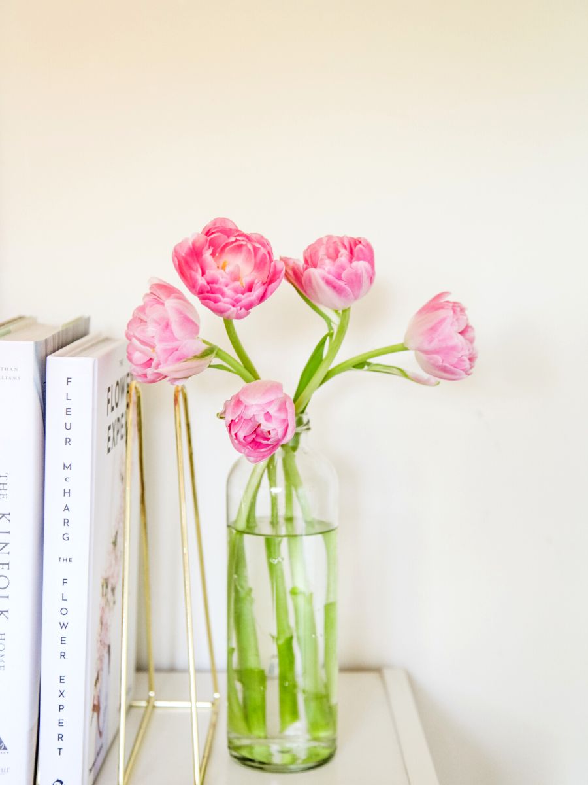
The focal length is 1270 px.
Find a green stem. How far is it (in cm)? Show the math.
Pixel: (306, 612)
Edge pixels: (287, 447), (320, 737)
Size in pixels = √((320 - 287)² + (737 - 447)²) = 292 px
Real size ≈ 20.6 cm
Depth = focal length × real size / size in pixels = 1270 × 20.6 / 292 = 89.6 cm
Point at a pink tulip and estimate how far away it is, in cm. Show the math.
Pixel: (228, 268)
Edge pixels: (176, 244), (275, 289)
Size in pixels = √((275 - 176)² + (289 - 244)²) = 109 px
Real size ≈ 7.0 cm
Depth = focal length × real size / size in pixels = 1270 × 7.0 / 109 = 81.6 cm
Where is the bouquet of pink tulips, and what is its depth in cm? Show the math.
Pixel: (271, 426)
Edge pixels: (263, 238), (267, 756)
Size in pixels = √((267 - 263)² + (756 - 238)²) = 518 px
Real size ≈ 35.0 cm
Depth = focal length × real size / size in pixels = 1270 × 35.0 / 518 = 85.8 cm
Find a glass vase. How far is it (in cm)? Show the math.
Pixel: (281, 607)
Edge pixels: (281, 770), (302, 415)
Size in pixels = √((302 - 281)² + (770 - 415)²) = 356 px
Real size ≈ 25.2 cm
Depth = focal length × real size / size in pixels = 1270 × 25.2 / 356 = 89.9 cm
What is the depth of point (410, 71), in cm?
100.8
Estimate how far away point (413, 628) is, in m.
1.060
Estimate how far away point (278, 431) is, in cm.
80.9
